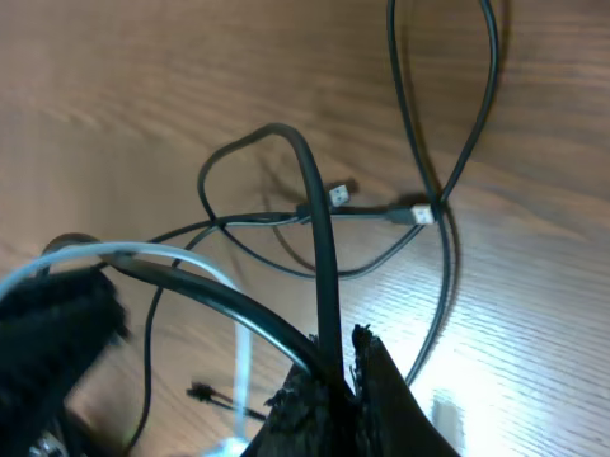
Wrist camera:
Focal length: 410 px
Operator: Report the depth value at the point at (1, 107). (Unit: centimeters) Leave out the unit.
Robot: 57.4
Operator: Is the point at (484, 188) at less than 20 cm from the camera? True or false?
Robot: false
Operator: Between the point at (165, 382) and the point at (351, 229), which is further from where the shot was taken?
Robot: point at (165, 382)
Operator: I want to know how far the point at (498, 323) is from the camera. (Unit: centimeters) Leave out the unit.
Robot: 24.2
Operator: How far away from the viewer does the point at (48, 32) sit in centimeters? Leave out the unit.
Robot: 48.9
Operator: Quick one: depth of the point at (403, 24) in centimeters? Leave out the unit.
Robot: 25.5
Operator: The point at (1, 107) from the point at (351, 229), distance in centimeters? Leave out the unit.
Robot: 54.6
